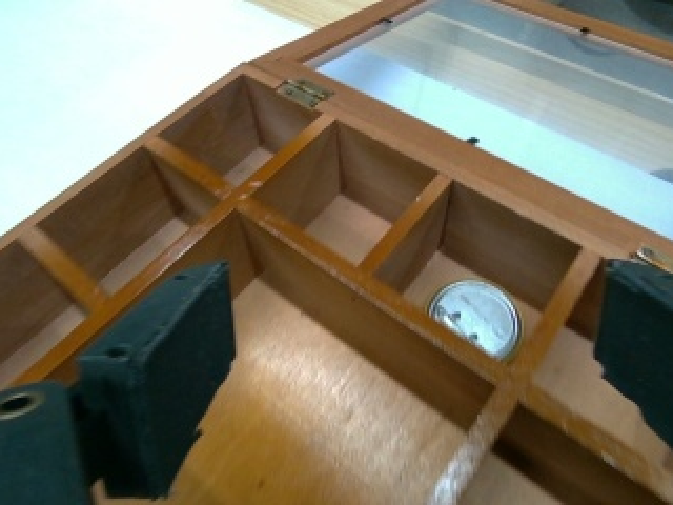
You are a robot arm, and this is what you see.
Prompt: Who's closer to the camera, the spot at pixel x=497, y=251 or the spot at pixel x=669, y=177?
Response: It's the spot at pixel x=497, y=251.

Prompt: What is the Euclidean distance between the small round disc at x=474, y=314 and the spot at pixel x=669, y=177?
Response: Approximately 13.5 cm.

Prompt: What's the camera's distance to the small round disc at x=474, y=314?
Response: Maybe 19.8 cm.

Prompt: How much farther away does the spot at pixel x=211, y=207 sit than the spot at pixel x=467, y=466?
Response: The spot at pixel x=211, y=207 sits 8.4 cm further back.

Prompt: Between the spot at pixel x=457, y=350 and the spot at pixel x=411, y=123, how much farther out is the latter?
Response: It's 6.6 cm deeper.

